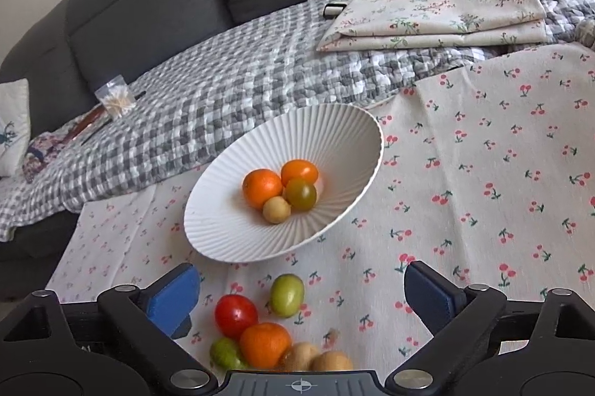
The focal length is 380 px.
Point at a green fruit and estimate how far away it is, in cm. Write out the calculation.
Location: (289, 290)
Edges: (270, 294), (304, 297)
Apparent span = √((304 - 270)² + (297 - 294)²) = 34 px
Actual span ≈ 2.6 cm
Distance = focal length · actual span / apparent span = 380 · 2.6 / 34 = 29.1 cm
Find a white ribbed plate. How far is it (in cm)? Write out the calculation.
Location: (340, 138)
Edges: (189, 240), (379, 126)
Apparent span = √((379 - 189)² + (240 - 126)²) = 222 px
Actual span ≈ 20.9 cm
Distance = focal length · actual span / apparent span = 380 · 20.9 / 222 = 35.8 cm
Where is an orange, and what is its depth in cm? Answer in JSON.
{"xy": [263, 342], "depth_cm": 24.4}
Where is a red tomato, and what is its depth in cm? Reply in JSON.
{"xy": [235, 313], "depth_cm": 27.7}
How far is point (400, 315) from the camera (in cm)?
24.2
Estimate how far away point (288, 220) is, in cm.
36.1
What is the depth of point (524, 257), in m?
0.226
